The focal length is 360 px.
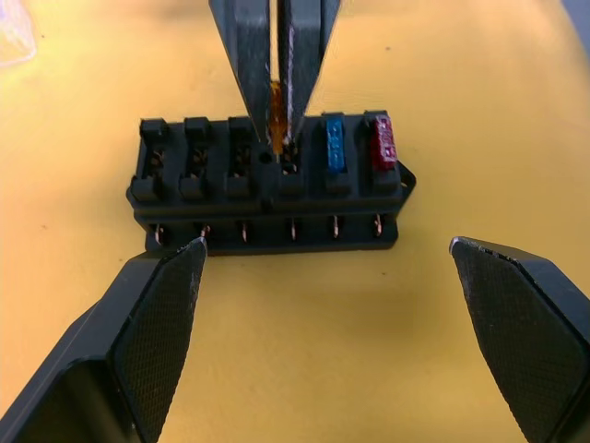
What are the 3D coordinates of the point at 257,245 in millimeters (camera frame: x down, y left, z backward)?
(8, 14, -135)

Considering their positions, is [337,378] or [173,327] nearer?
[173,327]

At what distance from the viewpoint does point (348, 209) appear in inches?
4.88

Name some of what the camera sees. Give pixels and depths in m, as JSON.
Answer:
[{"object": "seated blue fuse", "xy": [334, 147], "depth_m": 0.121}, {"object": "brown fuse", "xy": [275, 114], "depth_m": 0.104}, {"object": "fuse box", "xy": [268, 189], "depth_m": 0.123}]

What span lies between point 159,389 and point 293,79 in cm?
7.8

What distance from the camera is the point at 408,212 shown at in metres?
0.144

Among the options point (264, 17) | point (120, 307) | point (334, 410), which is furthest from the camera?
point (334, 410)

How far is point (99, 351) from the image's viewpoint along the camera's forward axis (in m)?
0.056

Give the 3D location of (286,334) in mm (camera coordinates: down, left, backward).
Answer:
(39, 3, -127)

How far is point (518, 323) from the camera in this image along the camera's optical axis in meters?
0.073

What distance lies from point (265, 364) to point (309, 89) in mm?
89

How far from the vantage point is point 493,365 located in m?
0.083

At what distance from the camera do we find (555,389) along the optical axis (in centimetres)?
6.3

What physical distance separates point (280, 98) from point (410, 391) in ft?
0.327

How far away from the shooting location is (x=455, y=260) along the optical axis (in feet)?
0.334

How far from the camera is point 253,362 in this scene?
12.4 cm

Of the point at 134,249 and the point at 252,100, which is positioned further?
the point at 134,249

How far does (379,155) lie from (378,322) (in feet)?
0.189
